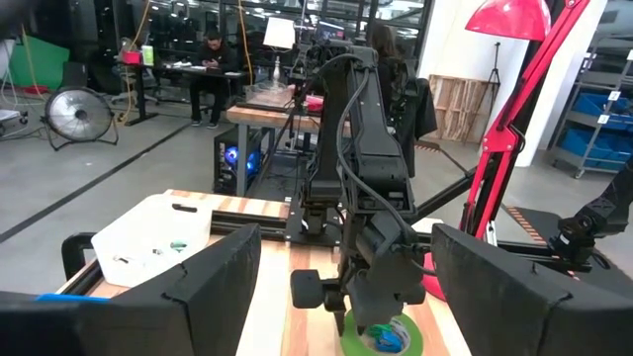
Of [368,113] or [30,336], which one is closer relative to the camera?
[30,336]

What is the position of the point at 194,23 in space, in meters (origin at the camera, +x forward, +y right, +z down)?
(4.315, -1.687, -2.144)

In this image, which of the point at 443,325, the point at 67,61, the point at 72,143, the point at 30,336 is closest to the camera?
the point at 30,336

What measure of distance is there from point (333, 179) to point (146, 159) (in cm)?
307.5

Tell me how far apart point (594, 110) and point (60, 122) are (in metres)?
6.18

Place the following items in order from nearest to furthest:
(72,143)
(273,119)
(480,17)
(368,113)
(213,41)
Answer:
(368,113) → (480,17) → (273,119) → (72,143) → (213,41)

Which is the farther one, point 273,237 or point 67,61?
point 67,61

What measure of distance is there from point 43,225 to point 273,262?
2148 millimetres

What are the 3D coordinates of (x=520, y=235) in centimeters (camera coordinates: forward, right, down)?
(262.3, 167.0, 45.3)

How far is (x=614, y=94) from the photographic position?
3.92 meters

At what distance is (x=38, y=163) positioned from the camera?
282.1 centimetres

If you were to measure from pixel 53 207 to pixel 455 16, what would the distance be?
16.748 ft

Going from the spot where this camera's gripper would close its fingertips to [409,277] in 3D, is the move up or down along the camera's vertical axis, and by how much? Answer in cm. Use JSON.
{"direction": "down", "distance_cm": 8.4}

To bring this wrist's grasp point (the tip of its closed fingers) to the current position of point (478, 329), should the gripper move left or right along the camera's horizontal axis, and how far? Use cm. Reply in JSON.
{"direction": "right", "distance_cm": 3.0}

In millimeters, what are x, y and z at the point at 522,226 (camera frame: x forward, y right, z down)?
(2765, 1777, 400)

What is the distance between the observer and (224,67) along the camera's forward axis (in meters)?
3.81

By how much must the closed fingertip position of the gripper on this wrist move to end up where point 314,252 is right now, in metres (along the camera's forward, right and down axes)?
(0.574, -0.020, 0.134)

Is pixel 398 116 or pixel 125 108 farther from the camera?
pixel 125 108

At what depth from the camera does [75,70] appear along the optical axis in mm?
4227

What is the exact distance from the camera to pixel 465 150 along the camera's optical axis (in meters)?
4.76

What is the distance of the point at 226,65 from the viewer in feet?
12.64

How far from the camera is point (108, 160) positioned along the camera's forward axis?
9.989 feet

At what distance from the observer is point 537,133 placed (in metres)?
4.18

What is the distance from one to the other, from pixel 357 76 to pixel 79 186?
9.407 feet

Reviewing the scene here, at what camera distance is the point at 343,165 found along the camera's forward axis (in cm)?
38.4

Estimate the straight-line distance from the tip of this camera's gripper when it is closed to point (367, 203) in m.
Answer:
0.26

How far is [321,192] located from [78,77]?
4975 mm
